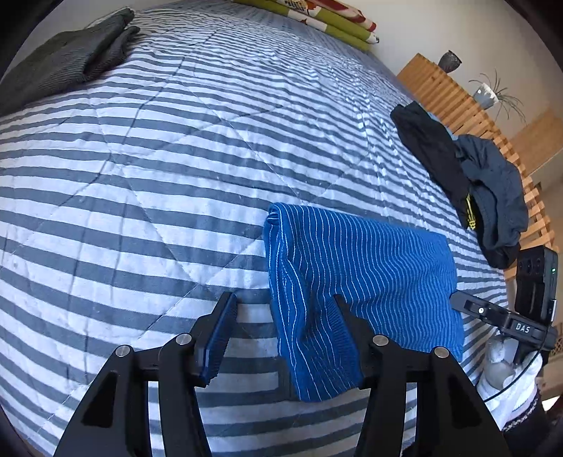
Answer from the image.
Question: Estimate, in the real 3D scene, the distance from the surface at <422, 242> to the surface at <244, 322>.
[A] 7.1 inches
[B] 53.2 inches
[C] 27.2 inches
[D] 13.9 inches
Answer: A

Question: the depth at the surface at <392, 101>?
[A] 10.3 inches
[B] 18.6 inches
Answer: B

Question: I'd like the distance from the camera to the surface at <401, 315>.
[A] 5.8 inches
[B] 11.0 inches
[C] 21.0 inches
[D] 3.0 inches
Answer: A

